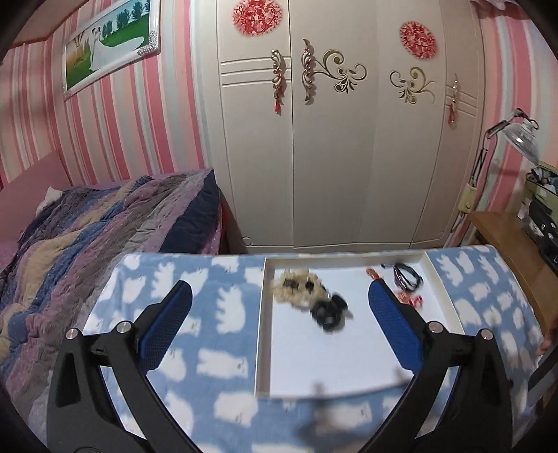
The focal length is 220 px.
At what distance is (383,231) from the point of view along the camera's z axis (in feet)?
4.005

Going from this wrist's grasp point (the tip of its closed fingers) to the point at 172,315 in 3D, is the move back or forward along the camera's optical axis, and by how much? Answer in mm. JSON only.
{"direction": "back", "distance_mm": 45}

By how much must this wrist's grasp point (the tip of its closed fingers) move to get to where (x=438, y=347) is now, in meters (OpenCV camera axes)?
(0.057, 0.010, -0.080)

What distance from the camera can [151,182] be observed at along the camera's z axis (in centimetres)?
122.5

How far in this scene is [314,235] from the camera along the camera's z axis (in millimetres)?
1252

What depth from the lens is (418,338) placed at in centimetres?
5.9

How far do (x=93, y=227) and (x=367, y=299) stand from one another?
1324 mm

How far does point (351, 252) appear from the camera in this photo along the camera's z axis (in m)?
1.330

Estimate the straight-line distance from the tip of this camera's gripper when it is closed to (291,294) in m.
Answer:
0.207

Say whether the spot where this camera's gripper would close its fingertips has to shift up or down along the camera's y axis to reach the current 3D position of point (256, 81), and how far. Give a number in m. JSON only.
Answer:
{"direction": "up", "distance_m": 0.643}

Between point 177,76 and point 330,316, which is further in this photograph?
point 177,76

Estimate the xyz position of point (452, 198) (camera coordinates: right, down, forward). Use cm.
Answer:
(112.4, -15.7, 104.8)

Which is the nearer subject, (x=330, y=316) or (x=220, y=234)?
(x=330, y=316)

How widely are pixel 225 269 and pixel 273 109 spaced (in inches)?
29.63

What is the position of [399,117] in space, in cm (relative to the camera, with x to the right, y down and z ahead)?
(58.5, -51.0, 83.6)

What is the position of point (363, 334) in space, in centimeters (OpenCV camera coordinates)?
(13.2, 17.3, 28.3)

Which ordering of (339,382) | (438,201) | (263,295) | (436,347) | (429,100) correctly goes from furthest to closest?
1. (438,201)
2. (429,100)
3. (263,295)
4. (339,382)
5. (436,347)

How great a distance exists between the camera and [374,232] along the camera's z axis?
1.231m

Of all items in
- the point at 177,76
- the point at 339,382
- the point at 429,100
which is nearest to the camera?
the point at 339,382

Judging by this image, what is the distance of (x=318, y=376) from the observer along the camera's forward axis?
23.6 cm

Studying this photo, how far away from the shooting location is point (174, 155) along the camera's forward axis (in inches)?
62.20

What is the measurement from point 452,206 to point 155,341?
1.591m

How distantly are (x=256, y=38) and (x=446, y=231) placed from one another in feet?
5.412

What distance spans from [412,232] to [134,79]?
7.819 ft

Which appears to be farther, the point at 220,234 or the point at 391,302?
the point at 220,234

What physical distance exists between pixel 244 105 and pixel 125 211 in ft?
2.859

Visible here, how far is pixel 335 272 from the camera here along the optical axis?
38.6cm
